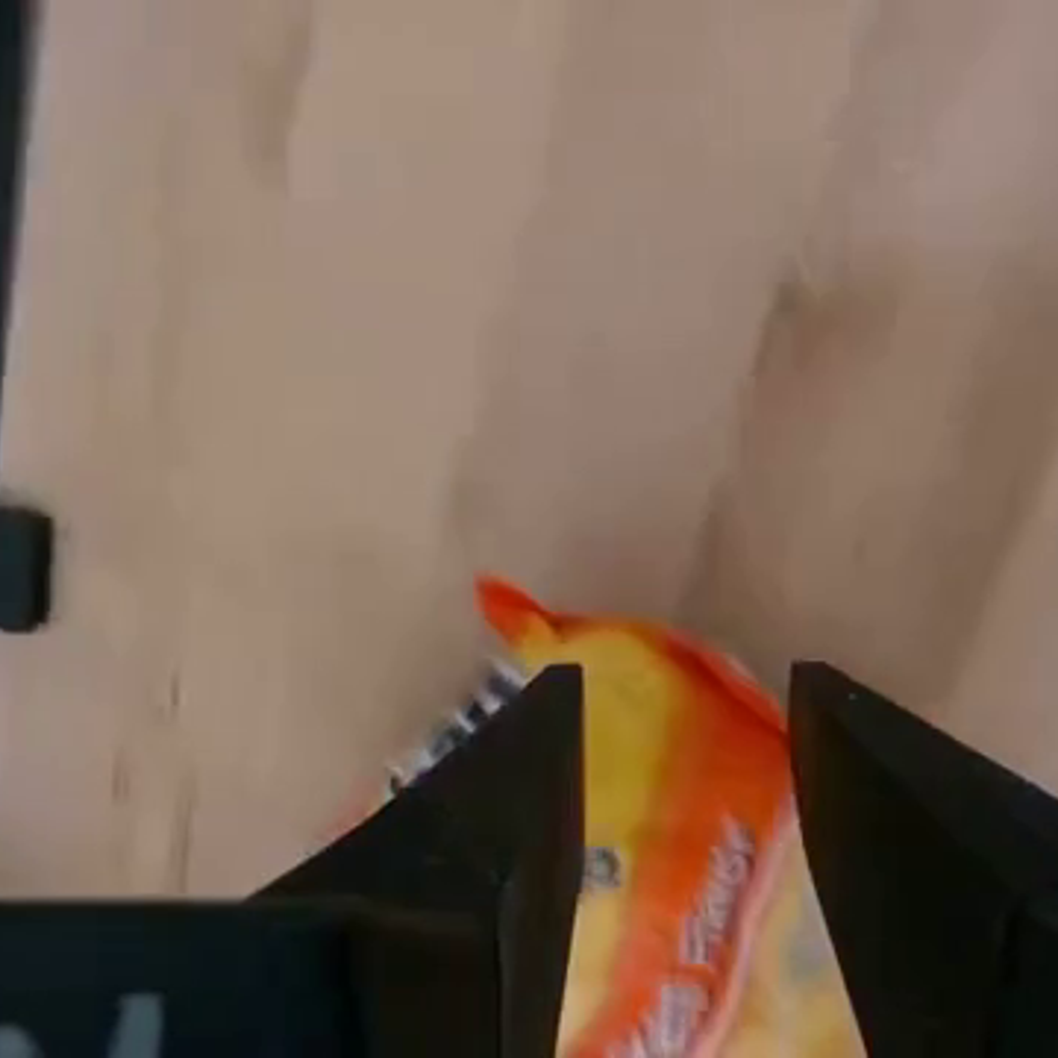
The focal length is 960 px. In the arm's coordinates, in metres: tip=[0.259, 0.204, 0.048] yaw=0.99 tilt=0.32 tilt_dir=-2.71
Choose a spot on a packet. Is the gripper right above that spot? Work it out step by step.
Packet: pixel (674, 839)
Going straight down, the gripper lands at: (761, 584)
Offset right in the image ≈ -0.006 m
Offset up in the image ≈ -0.025 m
Image right, in the arm's axes = (cos(yaw), sin(yaw)) = (cos(0.99), sin(0.99)) = (0.549, 0.836)
Image up, in the arm's axes = (-sin(yaw), cos(yaw)) = (-0.836, 0.549)
Move = offset right · image right + offset up · image up = -0.006 · (0.549, 0.836) + (-0.025) · (-0.836, 0.549) = (0.018, -0.019) m
Target = tip + move = (0.259, 0.204) + (0.018, -0.019) = (0.277, 0.185) m
Distance to move = √(0.018² + (-0.019)²) = 0.026 m
Lined up (within 0.02 m)? 0.026 ≥ 0.02, so no
